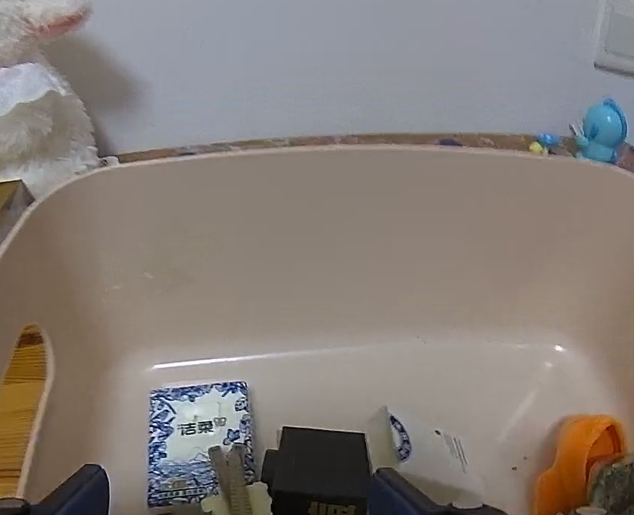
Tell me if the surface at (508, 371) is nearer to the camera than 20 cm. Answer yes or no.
no
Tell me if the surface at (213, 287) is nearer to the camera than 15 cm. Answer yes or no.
no
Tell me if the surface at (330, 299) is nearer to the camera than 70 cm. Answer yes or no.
yes
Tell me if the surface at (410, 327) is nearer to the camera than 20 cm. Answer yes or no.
no
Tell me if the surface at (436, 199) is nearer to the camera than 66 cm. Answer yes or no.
yes
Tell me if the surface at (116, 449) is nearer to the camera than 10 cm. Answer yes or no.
no
